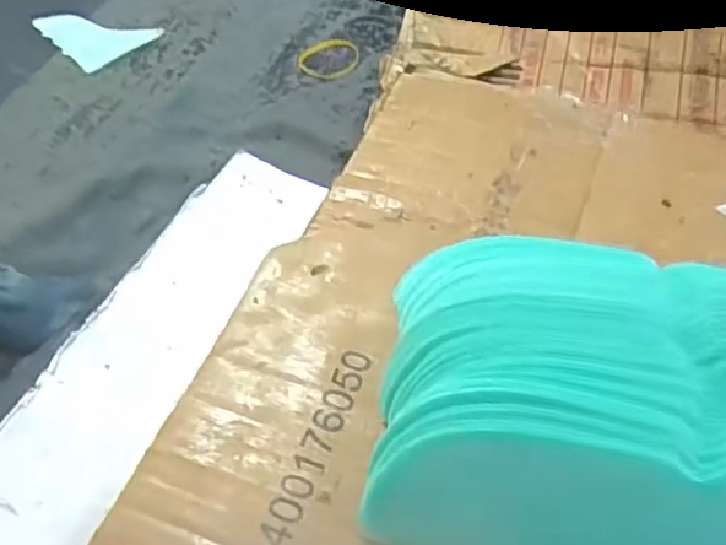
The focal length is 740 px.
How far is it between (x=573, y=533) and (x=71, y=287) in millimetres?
275

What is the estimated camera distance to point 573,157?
441mm

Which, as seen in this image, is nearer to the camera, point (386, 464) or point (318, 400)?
point (386, 464)

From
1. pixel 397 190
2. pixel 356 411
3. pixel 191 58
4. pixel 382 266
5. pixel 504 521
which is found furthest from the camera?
pixel 191 58

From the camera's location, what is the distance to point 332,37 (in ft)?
1.750

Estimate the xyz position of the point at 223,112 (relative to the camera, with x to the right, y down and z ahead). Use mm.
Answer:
(-94, -108, 495)

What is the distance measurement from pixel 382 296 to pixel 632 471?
5.79 inches

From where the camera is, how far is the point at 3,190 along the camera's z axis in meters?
0.445

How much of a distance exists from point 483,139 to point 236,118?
6.48 inches

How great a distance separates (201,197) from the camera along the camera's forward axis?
441mm

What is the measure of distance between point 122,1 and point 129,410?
0.374m

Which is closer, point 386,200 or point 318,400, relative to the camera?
point 318,400

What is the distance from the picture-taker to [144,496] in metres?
0.314

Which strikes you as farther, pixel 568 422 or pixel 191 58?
pixel 191 58

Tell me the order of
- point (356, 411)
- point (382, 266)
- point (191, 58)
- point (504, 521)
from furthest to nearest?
1. point (191, 58)
2. point (382, 266)
3. point (356, 411)
4. point (504, 521)

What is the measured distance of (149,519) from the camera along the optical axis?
308mm

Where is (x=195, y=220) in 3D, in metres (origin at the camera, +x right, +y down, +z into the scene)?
(-0.098, -0.030, 0.431)

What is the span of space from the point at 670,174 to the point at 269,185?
0.778ft

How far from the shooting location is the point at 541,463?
291 millimetres

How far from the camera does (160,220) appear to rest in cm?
43.4

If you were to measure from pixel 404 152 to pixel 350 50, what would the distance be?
0.383 ft

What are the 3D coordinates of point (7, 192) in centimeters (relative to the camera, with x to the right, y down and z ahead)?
(-21.4, -4.8, 44.4)

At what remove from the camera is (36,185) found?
17.71 inches
